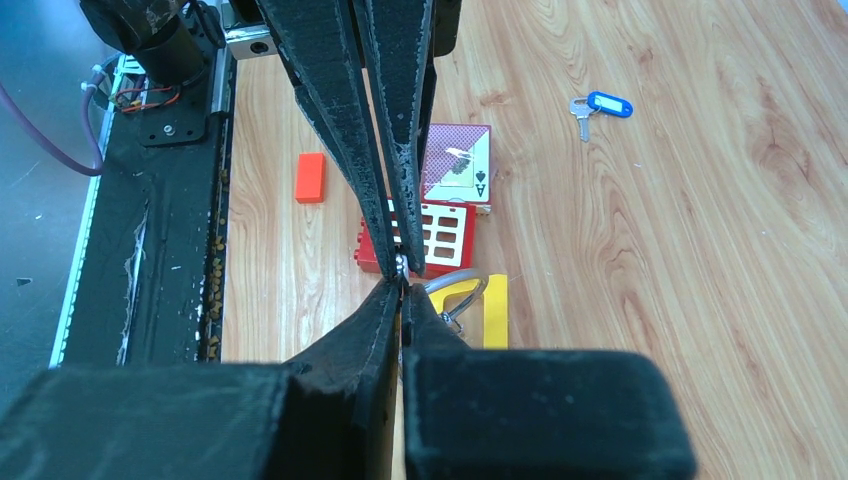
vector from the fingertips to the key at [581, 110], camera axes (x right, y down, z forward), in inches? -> (6.9, -6.0, 11.9)
